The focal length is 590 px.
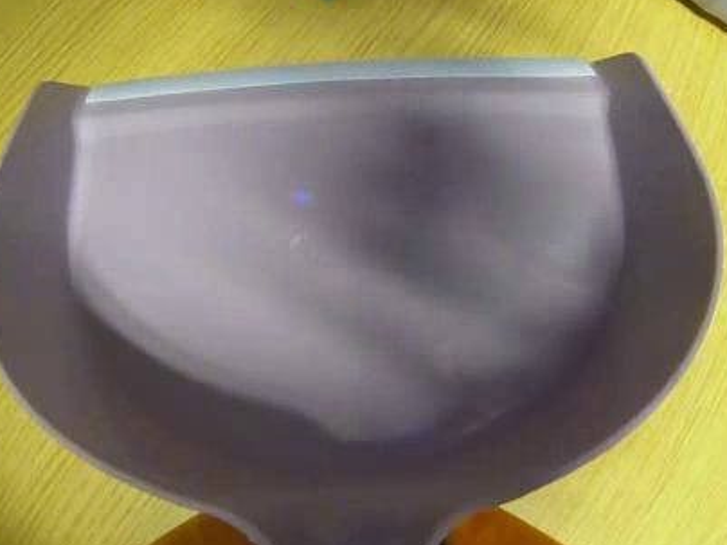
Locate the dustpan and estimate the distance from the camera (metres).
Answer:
(348,261), 0.179 metres

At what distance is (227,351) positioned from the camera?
0.173m

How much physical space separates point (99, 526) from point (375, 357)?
0.133 meters

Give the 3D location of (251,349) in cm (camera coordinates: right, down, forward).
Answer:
(-3.5, 2.7, 17.4)

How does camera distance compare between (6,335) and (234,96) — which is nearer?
(6,335)

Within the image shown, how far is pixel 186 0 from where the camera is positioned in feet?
0.726

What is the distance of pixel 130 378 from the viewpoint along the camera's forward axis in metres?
0.164

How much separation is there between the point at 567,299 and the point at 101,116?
0.562 feet

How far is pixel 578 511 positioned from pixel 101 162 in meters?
0.224

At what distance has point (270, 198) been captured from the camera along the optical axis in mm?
180

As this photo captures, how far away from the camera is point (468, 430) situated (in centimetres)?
16.4

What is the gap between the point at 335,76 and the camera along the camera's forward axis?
17.5 cm

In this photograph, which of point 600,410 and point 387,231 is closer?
point 600,410

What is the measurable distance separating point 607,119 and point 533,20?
0.080 m

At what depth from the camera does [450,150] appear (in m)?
0.179

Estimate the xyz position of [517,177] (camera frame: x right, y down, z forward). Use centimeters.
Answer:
(5.0, -3.4, 17.9)

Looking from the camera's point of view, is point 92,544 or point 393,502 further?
point 92,544

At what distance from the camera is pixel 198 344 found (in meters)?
0.173
